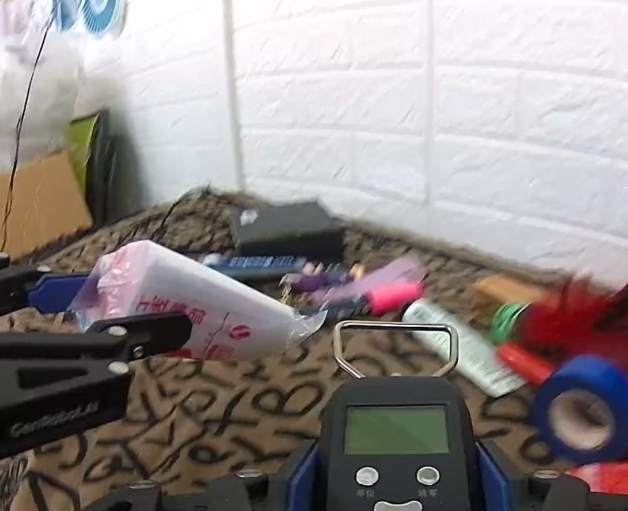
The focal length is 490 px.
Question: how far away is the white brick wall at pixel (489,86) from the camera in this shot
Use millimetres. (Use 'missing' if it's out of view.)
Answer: 406

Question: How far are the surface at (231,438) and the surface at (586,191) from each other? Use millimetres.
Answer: 342

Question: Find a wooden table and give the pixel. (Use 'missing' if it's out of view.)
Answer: missing

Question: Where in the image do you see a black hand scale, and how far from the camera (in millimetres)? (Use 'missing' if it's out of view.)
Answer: (398,482), 95 mm

